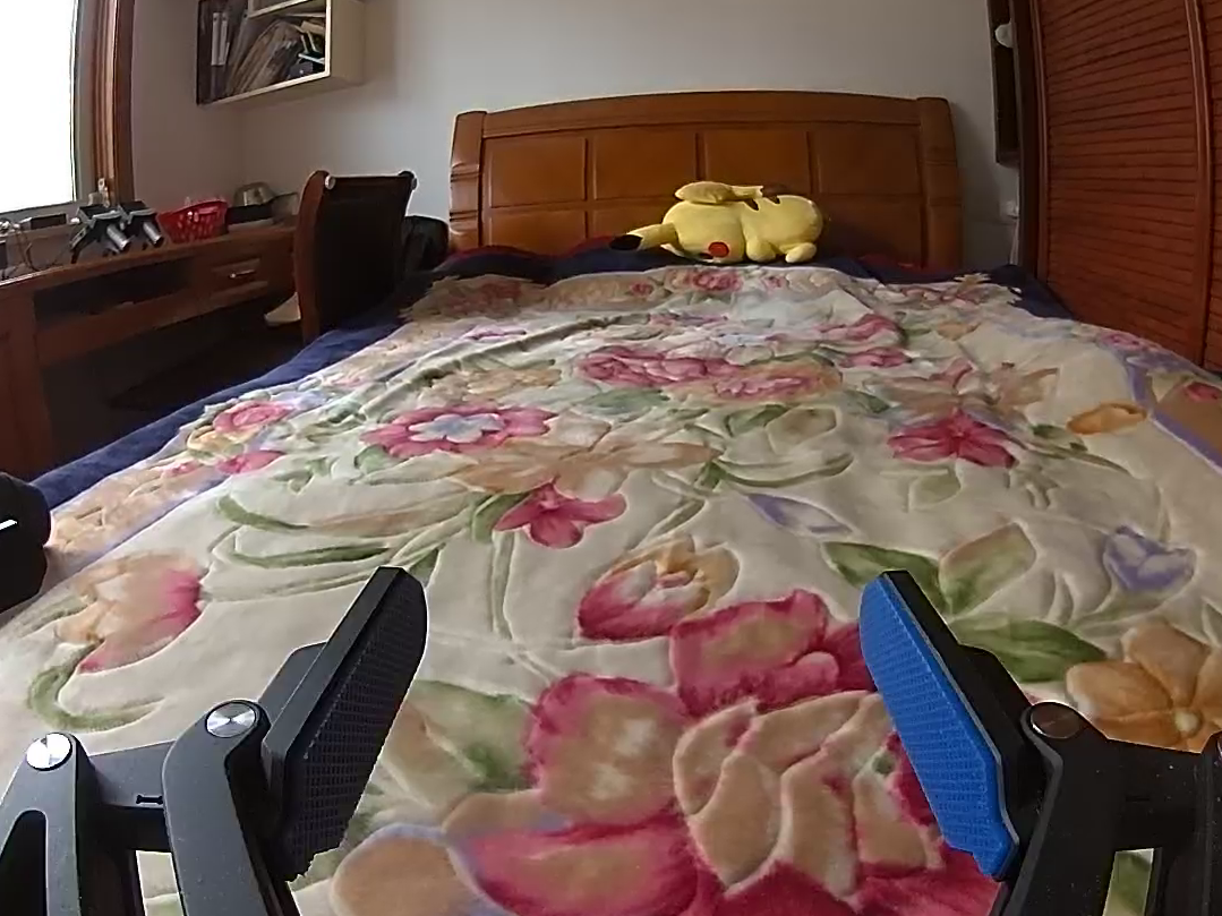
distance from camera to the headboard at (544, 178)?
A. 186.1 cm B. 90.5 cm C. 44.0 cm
A
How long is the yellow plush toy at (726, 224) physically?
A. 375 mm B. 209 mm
A
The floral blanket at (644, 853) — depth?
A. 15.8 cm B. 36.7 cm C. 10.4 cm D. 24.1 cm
D
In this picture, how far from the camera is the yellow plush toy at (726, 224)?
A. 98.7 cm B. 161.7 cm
B
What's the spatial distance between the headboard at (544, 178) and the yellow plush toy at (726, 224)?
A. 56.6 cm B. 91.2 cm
A
